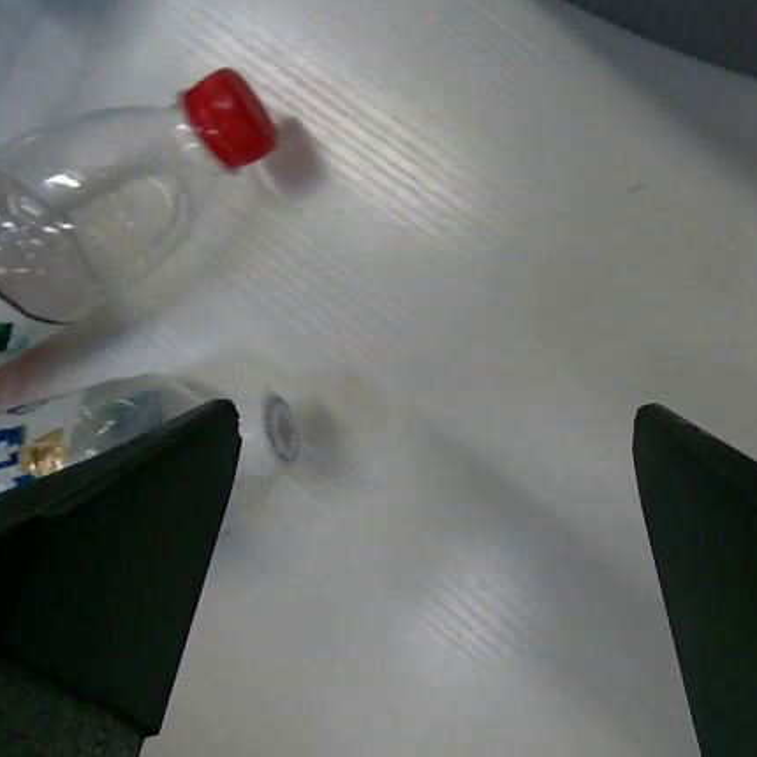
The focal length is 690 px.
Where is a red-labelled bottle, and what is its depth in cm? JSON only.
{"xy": [39, 229], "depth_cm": 22.8}
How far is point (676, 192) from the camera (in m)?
0.25
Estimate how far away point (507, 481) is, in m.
0.27
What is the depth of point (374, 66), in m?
0.26
